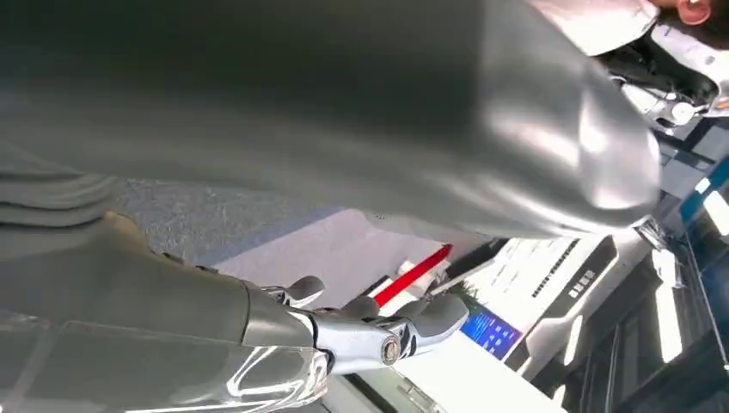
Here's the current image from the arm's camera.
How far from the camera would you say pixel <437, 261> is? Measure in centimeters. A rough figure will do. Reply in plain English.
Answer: Seen from the camera, pixel <437, 261> lies at a depth of 150 centimeters.
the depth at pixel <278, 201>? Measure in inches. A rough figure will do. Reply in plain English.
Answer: Pixel <278, 201> appears at a camera distance of 77 inches.
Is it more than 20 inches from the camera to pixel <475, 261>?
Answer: Yes.
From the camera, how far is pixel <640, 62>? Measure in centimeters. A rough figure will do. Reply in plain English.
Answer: The distance between the lens and pixel <640, 62> is 161 centimeters.
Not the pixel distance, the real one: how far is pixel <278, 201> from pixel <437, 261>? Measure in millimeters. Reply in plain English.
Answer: Between pixel <278, 201> and pixel <437, 261>, the distance is 903 millimeters.
